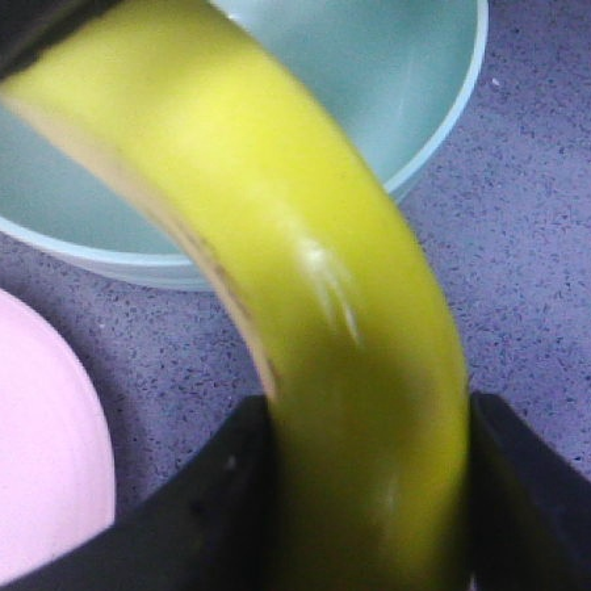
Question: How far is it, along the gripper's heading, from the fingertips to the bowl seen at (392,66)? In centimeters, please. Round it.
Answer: 19 cm.

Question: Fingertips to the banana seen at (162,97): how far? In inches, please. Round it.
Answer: 3 in.

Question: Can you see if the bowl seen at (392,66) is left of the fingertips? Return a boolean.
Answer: False

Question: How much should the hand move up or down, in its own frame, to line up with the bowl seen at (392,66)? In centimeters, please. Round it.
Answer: Up: 6 cm.

